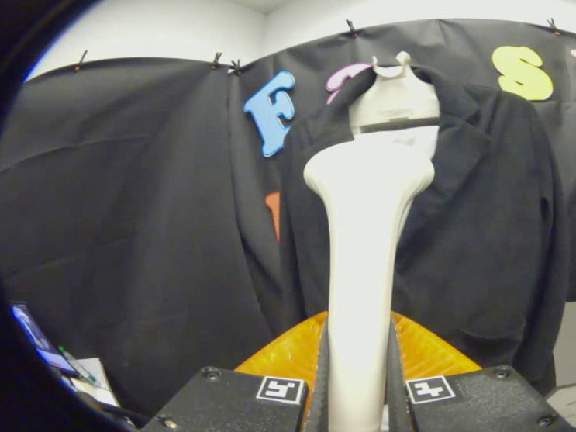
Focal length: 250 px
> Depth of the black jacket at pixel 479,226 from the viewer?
That's 23.0 cm.
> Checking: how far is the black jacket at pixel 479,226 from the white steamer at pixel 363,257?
~21.4 cm
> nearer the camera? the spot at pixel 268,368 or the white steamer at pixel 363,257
The spot at pixel 268,368 is in front.
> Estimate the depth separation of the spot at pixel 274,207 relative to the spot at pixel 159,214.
Approximately 14.7 cm.
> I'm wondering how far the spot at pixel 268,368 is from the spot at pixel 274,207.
About 87.0 cm, straight-line.
